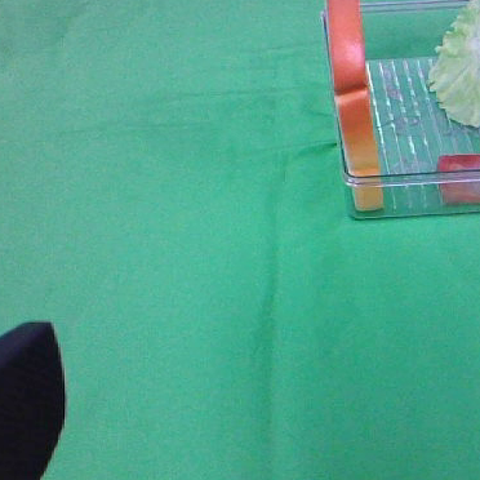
gripper has to go left to reach the lettuce?
no
Give the along-axis distance from the fingertip plane to the lettuce. Use metres.
about 0.396 metres
